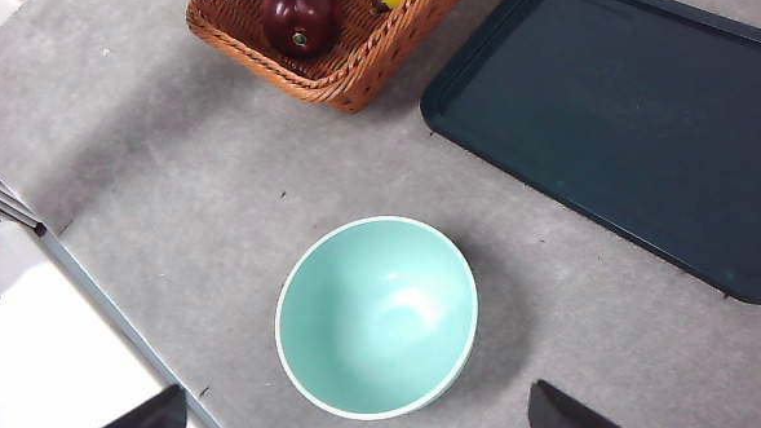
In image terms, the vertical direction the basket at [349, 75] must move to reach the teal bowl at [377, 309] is down.
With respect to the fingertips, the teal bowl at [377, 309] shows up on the right side of the frame.
